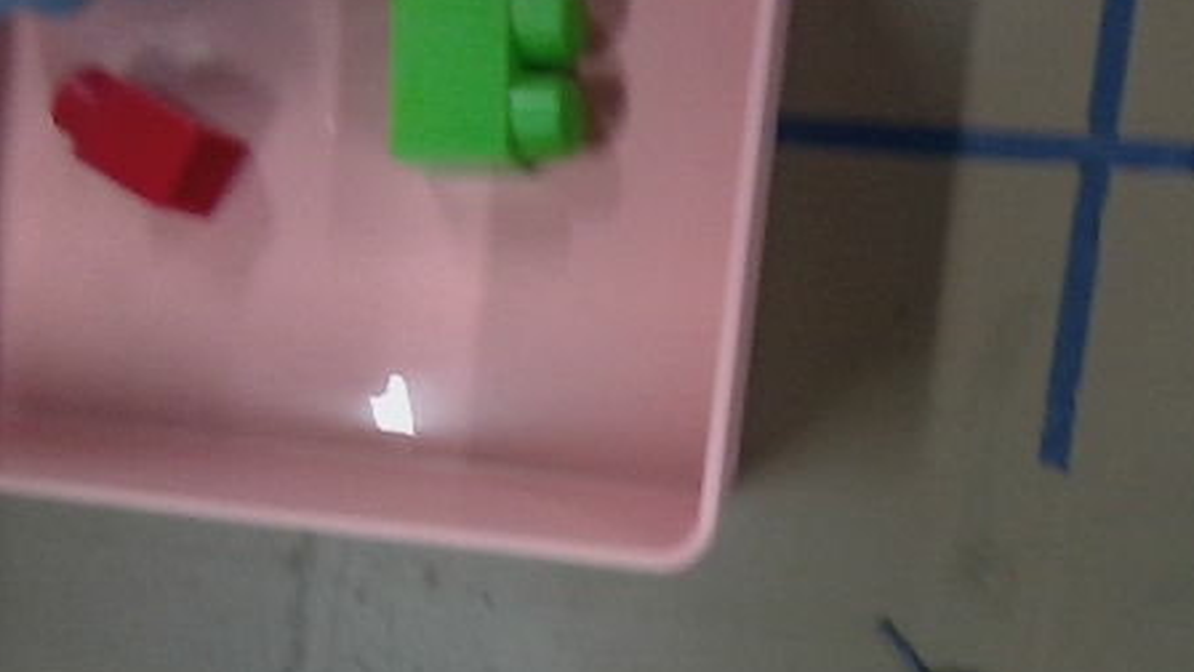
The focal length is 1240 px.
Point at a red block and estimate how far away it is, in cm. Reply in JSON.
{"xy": [174, 161], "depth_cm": 40.4}
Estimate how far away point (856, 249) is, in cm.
41.1
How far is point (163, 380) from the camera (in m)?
0.444
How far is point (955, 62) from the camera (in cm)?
40.3
